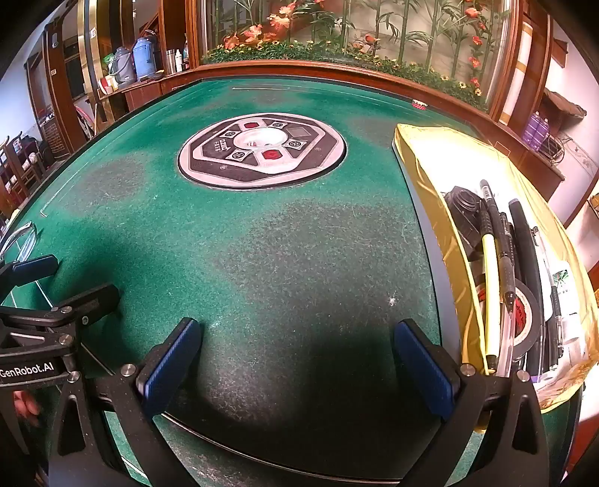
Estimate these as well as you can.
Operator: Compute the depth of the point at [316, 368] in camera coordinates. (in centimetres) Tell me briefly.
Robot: About 10.5 centimetres.
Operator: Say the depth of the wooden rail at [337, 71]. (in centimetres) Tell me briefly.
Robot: About 89.2 centimetres from the camera.
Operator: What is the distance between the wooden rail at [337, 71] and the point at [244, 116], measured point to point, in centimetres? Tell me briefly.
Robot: I get 97.1 centimetres.
